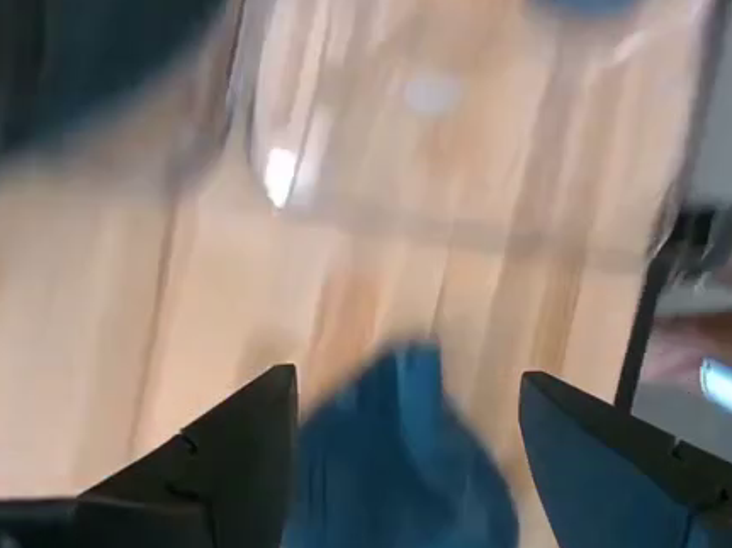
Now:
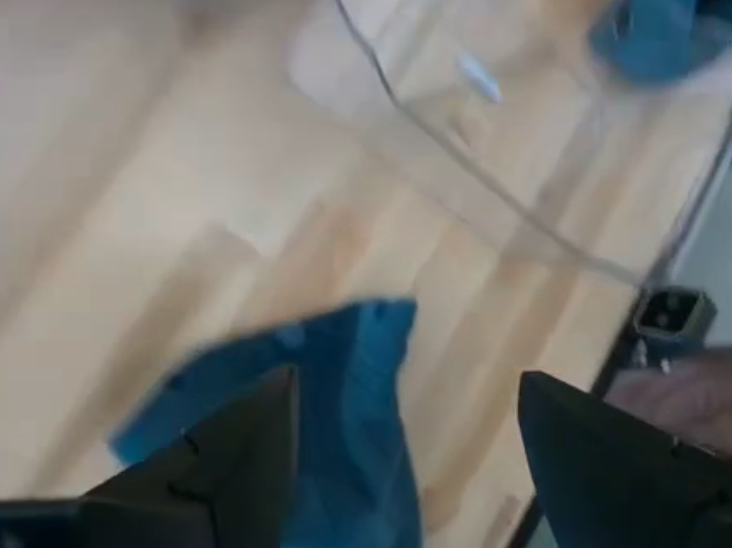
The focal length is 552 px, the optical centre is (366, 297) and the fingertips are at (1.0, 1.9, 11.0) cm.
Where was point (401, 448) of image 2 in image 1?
[471, 448]
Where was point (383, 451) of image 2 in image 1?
[454, 463]
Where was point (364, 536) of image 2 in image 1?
[459, 537]
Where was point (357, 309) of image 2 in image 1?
[392, 357]
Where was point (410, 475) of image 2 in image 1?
[486, 463]
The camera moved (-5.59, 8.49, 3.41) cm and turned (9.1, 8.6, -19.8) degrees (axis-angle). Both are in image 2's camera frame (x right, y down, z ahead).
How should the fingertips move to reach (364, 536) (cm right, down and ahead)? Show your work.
In image 1: (459, 537)
Lens distortion: small
With the camera's turn undone = (459, 537) rotated by (-9.1, -8.6, 19.8) degrees = (271, 652)
Parallax in y = 652 - 536 = 116 px
Pixels from centre = 652 - 297 = 355 px
Depth = (focal length * move down - pixels from centre * move ahead) / parallax = (552 * 8.49 - 355 * 3.41) / 116 = (4686.48 - 1210.55) / 116 = 3475.93 / 116 = 30.0 cm
Right of the camera = (x - centre x) * depth / focal length = (364 - 366) * 30.0 / 552 = -0.1 cm
Down from the camera = (y - centre y) * depth / focal length = (536 - 297) * 30.0 / 552 = 13.0 cm
From the fingertips = (right, down, depth) - fingertips = (-0.1, 13.0, 30.0) - (1.0, 1.9, 11.0) = (-1.1, 11.1, 19.0) cm
Between the fingers? no
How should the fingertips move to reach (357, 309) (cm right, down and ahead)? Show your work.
In image 1: (392, 357)
Lens distortion: small
With the camera's turn undone = (392, 357) rotated by (-9.1, -8.6, 19.8) degrees = (272, 438)
Parallax in y = 438 - 309 = 129 px
Pixels from centre = 438 - 297 = 141 px
Depth = (focal length * move down - pixels from centre * move ahead) / parallax = (552 * 8.49 - 141 * 3.41) / 129 = (4686.48 - 480.81) / 129 = 4205.67 / 129 = 32.6 cm
Right of the camera = (x - centre x) * depth / focal length = (357 - 366) * 32.6 / 552 = -0.5 cm
Down from the camera = (y - centre y) * depth / focal length = (309 - 297) * 32.6 / 552 = 0.7 cm
From the fingertips = (right, down, depth) - fingertips = (-0.5, 0.7, 32.6) - (1.0, 1.9, 11.0) = (-1.5, -1.2, 21.6) cm
Between the fingers? no
